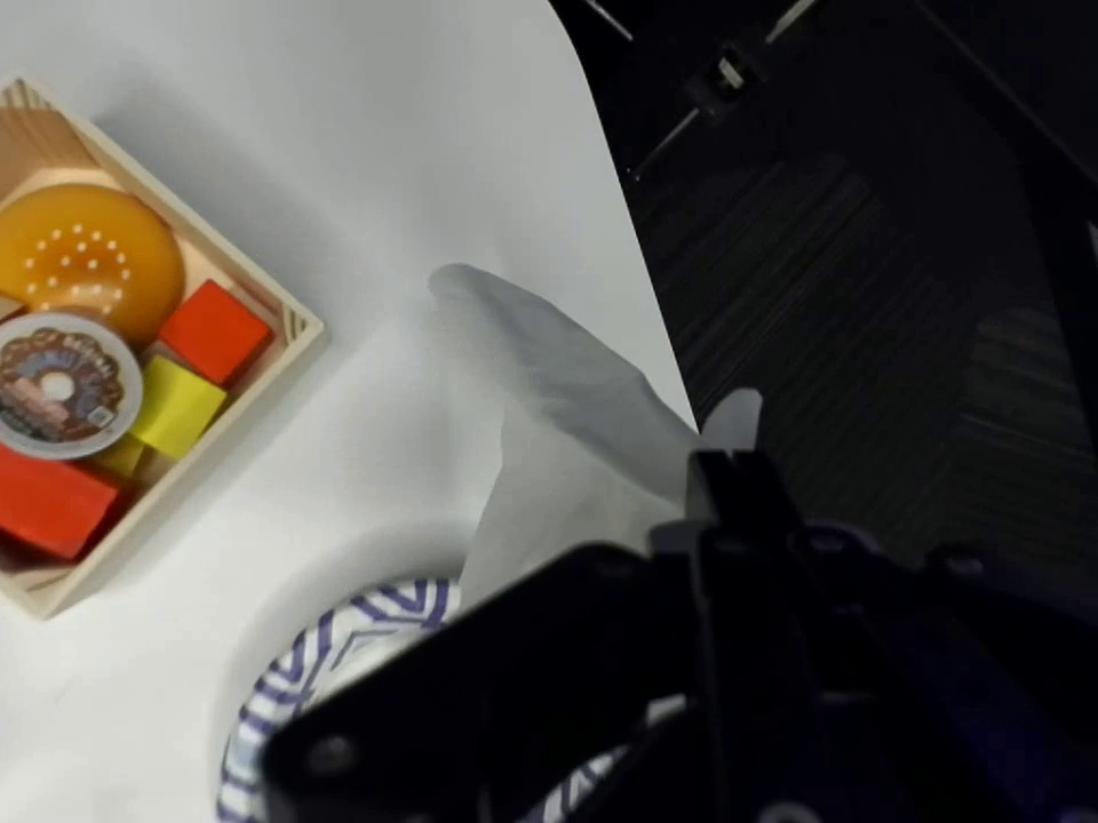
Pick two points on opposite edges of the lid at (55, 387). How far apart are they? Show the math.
True span ≈ 4.8 cm
Opposite edges: (55, 312), (55, 458)
Span in pixels = 458 - 312 = 146 px
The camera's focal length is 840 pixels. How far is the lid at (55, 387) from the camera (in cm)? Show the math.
Depth = focal length · true span / span in pixels = 840 · 4.8 / 146 = 27.6 cm
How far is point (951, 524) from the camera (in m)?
1.35
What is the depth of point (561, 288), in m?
0.39
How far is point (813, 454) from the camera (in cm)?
128.5
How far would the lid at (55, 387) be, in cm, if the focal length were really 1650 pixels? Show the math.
Depth = focal length · true span / span in pixels = 1650 · 4.8 / 146 = 54.2 cm
